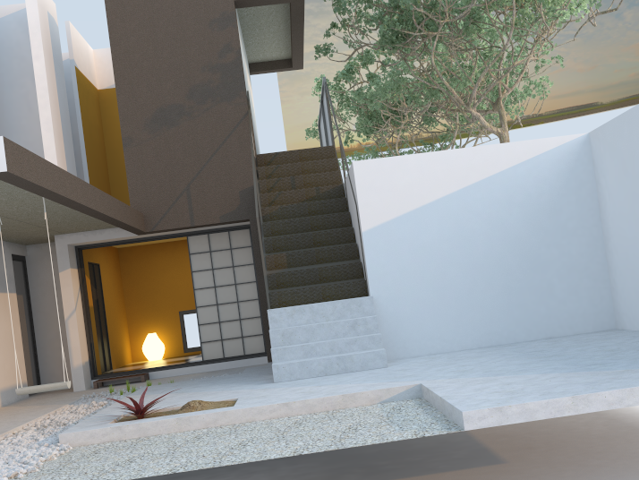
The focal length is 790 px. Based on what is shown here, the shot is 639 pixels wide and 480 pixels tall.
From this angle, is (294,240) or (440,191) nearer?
(440,191)

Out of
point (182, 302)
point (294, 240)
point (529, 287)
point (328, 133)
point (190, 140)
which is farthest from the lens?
point (182, 302)

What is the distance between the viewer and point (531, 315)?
8.77 meters

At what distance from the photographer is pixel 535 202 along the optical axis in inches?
349

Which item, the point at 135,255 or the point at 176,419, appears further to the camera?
the point at 135,255

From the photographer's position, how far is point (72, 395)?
411 inches

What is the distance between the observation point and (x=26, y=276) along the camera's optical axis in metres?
11.8

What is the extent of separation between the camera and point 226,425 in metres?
6.19

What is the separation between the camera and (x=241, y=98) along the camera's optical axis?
11.0 m

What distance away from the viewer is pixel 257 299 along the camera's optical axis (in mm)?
11588

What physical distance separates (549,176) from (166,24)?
5646 mm

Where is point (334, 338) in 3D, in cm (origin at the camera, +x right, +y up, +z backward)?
(16, -105, -833)

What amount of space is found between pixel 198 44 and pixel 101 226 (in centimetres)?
282

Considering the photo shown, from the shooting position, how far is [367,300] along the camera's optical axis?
8568 millimetres

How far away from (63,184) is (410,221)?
369 centimetres

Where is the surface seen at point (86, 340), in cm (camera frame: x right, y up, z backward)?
(-333, -144, -1138)

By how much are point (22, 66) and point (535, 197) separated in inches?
311

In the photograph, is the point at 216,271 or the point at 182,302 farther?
the point at 182,302

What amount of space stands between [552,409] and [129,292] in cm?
1069

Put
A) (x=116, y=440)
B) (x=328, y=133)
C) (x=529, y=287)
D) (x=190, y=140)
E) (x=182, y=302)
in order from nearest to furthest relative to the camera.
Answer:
(x=116, y=440) → (x=529, y=287) → (x=190, y=140) → (x=328, y=133) → (x=182, y=302)

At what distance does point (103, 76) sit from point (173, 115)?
13.7 ft

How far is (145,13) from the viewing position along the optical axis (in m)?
11.1

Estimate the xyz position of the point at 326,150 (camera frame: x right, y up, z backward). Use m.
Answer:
(0.10, 1.26, -11.27)
